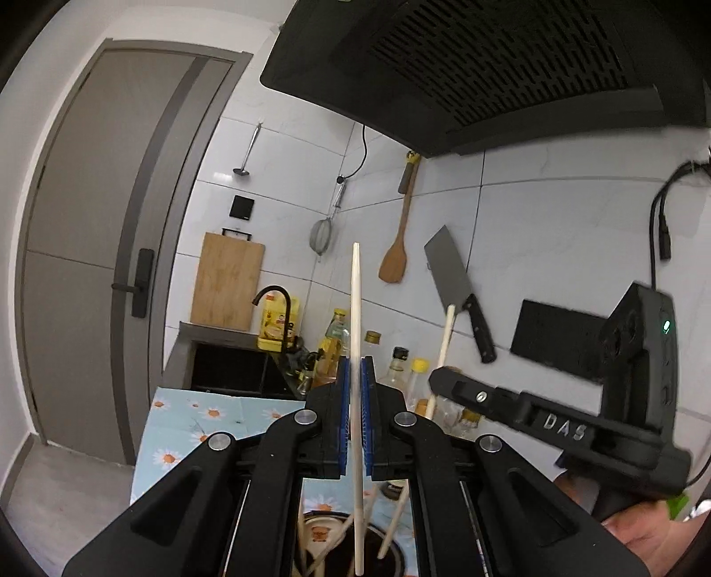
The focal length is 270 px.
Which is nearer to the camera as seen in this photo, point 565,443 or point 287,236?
point 565,443

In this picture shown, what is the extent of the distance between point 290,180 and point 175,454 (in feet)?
3.456

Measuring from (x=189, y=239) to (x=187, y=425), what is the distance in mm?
752

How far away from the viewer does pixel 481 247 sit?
0.472 m

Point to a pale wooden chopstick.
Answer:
[356, 311]

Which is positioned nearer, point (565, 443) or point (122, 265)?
point (565, 443)

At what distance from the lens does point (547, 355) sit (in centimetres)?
32.6

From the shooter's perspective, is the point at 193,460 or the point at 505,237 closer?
the point at 193,460

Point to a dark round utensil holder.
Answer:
(382,556)

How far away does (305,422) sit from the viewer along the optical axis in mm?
76

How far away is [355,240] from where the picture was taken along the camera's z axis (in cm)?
90.6

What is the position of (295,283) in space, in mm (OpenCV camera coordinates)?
(-265, -59, 1163)

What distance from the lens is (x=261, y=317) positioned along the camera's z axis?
3.612ft

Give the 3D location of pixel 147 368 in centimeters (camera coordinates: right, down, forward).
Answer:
(-90.3, 30.7, 90.1)

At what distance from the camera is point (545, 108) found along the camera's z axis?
28.9cm

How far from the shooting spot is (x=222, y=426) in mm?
484

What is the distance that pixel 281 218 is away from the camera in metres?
1.078

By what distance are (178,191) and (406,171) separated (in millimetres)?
865

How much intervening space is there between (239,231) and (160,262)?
1.173 feet

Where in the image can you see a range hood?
(489, 66)
